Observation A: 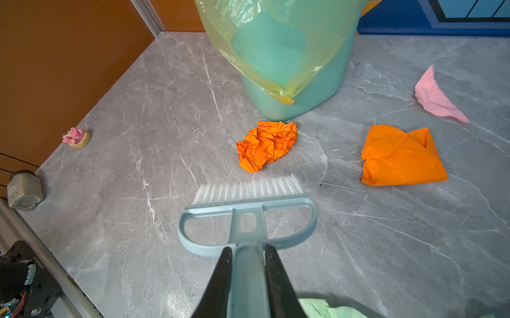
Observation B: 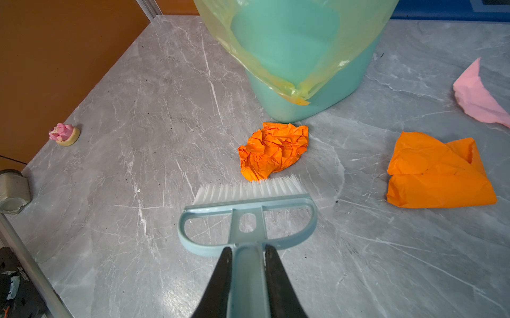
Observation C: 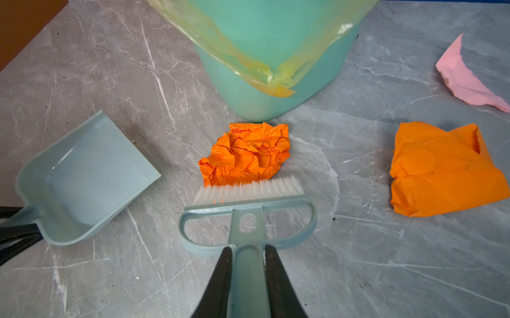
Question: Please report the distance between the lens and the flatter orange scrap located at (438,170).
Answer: 180 millimeters.

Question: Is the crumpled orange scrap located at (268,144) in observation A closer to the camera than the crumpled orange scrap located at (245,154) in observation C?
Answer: No.

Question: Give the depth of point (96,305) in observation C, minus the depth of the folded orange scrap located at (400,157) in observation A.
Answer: -66 millimeters.

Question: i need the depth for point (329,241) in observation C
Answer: 191 millimeters.

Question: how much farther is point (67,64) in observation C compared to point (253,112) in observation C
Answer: 156 millimeters.

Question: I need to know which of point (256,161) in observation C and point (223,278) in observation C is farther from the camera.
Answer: Point (256,161) in observation C.

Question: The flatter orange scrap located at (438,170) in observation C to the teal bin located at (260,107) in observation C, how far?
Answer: 193 millimeters.

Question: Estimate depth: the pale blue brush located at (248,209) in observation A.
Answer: 132 millimeters.

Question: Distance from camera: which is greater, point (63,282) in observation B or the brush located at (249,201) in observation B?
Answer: Point (63,282) in observation B.

